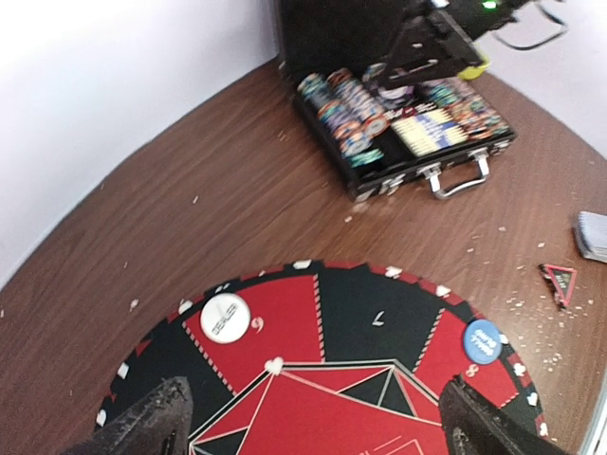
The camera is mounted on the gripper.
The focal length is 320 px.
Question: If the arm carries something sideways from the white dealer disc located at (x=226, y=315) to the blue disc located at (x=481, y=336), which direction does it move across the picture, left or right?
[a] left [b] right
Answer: b

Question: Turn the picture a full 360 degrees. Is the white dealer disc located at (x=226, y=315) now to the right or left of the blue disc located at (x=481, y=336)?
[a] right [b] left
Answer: b

